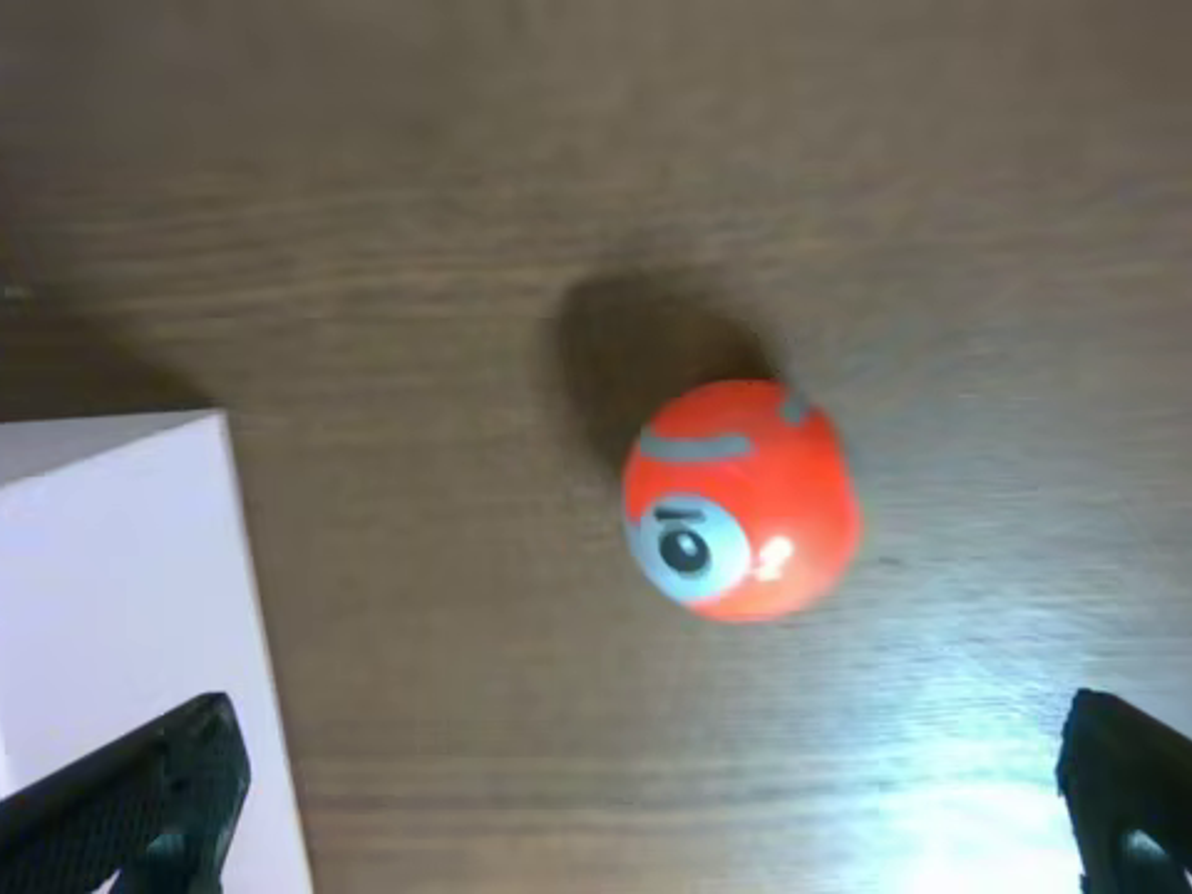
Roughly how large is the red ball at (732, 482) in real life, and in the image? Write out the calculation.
Actual span ≈ 5.8 cm
Endpoints: (708, 384), (766, 616)
Span in the image = √((766 - 708)² + (616 - 384)²) = 239 px
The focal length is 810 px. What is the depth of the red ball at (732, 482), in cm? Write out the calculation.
Depth = focal length × actual span / span in the image = 810 × 5.8 / 239 = 19.7 cm
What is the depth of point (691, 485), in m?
0.186
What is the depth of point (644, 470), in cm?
19.6
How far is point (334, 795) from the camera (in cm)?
26.1
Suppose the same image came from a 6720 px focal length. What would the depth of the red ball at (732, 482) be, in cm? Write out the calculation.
Depth = focal length × actual span / span in the image = 6720 × 5.8 / 239 = 163.1 cm
